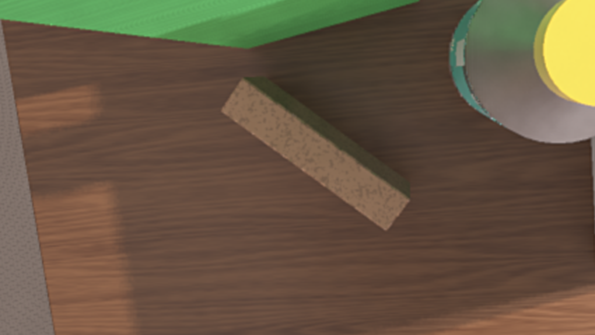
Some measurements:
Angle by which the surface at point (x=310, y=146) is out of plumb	90 degrees
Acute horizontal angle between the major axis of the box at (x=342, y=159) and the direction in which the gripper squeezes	35 degrees
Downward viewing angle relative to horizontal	77 degrees
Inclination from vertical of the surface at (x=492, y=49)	30 degrees
